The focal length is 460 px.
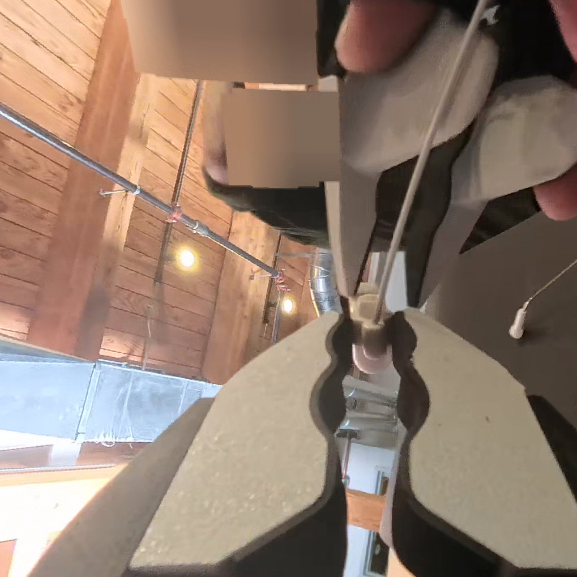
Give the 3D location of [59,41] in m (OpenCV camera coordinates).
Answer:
(-1.108, -1.213, 2.827)

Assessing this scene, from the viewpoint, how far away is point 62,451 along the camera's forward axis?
2309 millimetres

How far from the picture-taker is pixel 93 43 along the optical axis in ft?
9.765

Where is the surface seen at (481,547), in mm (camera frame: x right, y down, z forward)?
(27, 37, 56)

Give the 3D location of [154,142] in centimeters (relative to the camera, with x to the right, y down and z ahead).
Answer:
(-78.6, -86.9, 328.2)

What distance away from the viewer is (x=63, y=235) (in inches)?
106.20

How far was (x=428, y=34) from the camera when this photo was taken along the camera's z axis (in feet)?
0.391

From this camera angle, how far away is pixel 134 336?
3142mm

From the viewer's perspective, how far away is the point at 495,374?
0.091m

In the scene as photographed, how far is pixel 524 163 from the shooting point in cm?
13.0

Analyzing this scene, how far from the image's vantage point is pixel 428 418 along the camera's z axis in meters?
0.081

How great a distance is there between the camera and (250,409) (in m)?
0.090
